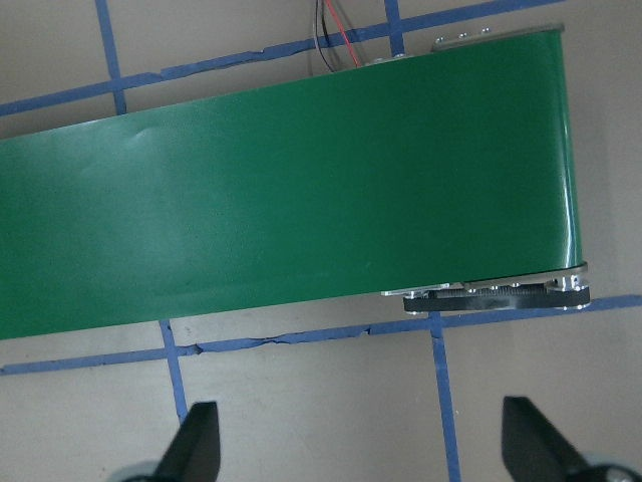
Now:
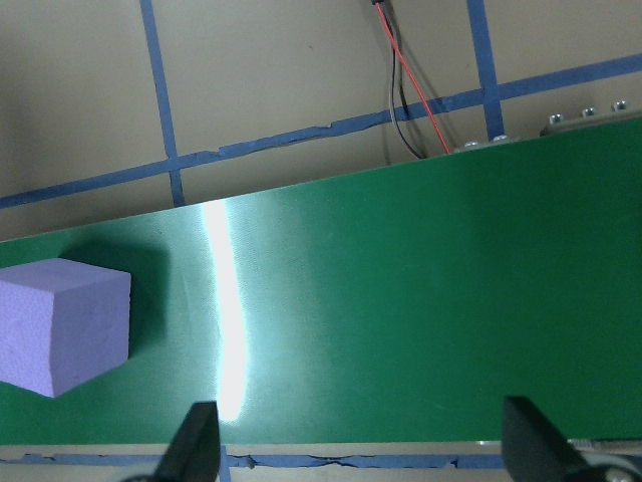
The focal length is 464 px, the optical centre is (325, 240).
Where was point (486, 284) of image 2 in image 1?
[388, 169]
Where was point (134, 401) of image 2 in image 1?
[94, 288]
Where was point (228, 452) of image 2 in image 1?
[176, 343]
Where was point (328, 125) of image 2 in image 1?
[260, 50]
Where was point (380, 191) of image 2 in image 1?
[307, 96]
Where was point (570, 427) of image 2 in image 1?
[448, 273]
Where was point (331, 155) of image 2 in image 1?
[264, 77]
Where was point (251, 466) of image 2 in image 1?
[197, 353]
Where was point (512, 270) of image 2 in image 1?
[407, 157]
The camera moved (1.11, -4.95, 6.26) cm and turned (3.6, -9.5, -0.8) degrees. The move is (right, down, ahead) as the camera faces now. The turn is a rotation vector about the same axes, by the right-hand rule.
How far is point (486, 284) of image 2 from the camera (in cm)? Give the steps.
In image 1: (388, 169)
Lens distortion: small
Without the rotation = (388, 169) rotated by (-3.6, 9.5, 0.8) degrees = (469, 198)
Parallax in y = 198 - 284 = -86 px
Pixels from centre = 198 - 240 = -42 px
Depth = (focal length * move down - pixels from centre * move ahead) / parallax = (464 * (-4.95) - (-42) * 6.26) / (-86) = (-2296.8 - (-262.92)) / (-86) = -2033.88 / (-86) = 23.6 cm
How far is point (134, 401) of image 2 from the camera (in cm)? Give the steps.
In image 1: (94, 288)
Lens distortion: small
Without the rotation = (94, 288) rotated by (-3.6, 9.5, 0.8) degrees = (181, 311)
Parallax in y = 311 - 401 = -90 px
Pixels from centre = 311 - 240 = 71 px
Depth = (focal length * move down - pixels from centre * move ahead) / parallax = (464 * (-4.95) - 71 * 6.26) / (-90) = (-2296.8 - 444.46) / (-90) = -2741.26 / (-90) = 30.5 cm
